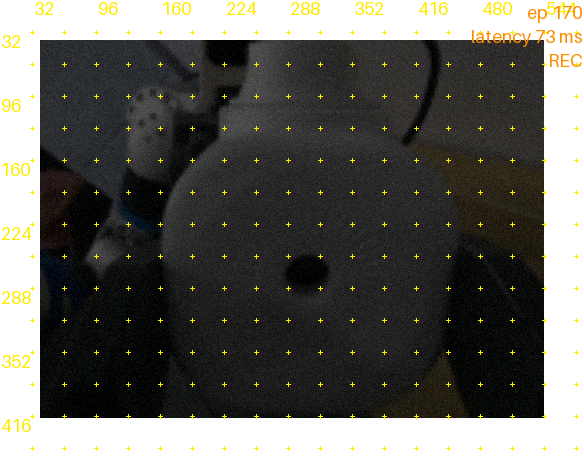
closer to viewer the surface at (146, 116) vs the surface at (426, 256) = surface at (426, 256)
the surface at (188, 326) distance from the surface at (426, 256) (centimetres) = 4.7
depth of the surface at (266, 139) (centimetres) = 7.9
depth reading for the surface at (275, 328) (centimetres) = 8.6
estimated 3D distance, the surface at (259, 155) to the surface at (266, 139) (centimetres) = 0.4
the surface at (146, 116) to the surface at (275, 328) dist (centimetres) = 25.7
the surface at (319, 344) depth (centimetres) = 8.8
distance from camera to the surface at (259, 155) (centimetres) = 7.9
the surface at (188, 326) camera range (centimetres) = 8.4
